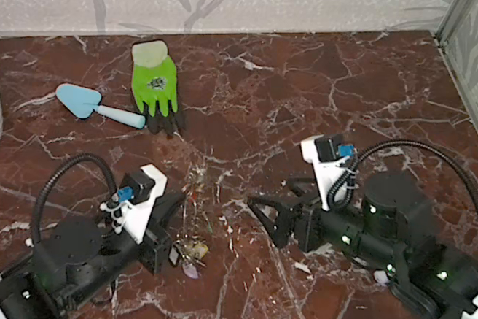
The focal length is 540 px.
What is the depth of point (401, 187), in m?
0.596
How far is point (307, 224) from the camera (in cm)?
66.7
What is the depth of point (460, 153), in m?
1.036
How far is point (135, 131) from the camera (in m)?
1.063
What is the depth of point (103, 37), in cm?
123.1
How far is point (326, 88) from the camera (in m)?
1.139
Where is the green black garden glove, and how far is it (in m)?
(154, 71), 1.153 m
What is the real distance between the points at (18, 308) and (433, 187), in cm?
75.9
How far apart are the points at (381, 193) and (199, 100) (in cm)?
55.9
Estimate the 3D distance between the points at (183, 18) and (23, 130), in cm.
44.2
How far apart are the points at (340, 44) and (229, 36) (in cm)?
25.1
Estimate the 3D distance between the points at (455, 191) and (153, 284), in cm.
57.4
